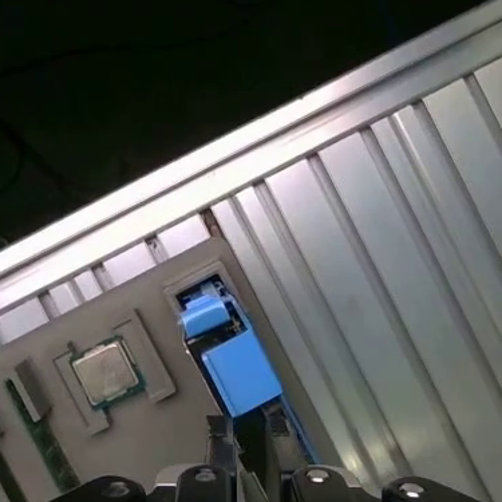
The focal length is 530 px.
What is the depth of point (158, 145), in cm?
117.7
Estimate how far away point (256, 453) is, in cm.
19.0
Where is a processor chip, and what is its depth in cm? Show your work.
Pixel: (107, 376)
Edge pixels: (94, 348), (119, 399)
Span in the image = sqrt((119 - 94)^2 + (399 - 348)^2) = 57 px
True span ≈ 3.6 cm
Depth = focal length * true span / span in the image = 530 * 3.6 / 57 = 33.5 cm
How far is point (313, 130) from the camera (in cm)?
35.0
